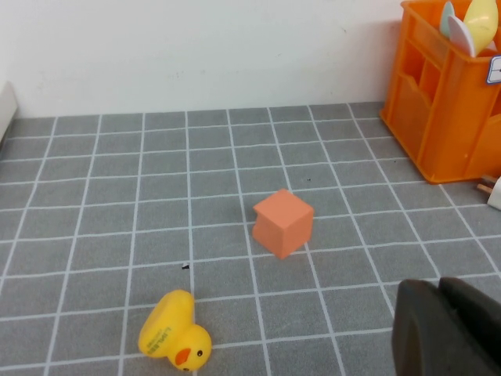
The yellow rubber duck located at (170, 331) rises 40 millimetres from the table.
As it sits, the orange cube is 37 millimetres tall.
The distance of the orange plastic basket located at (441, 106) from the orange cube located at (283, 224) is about 189 millimetres.
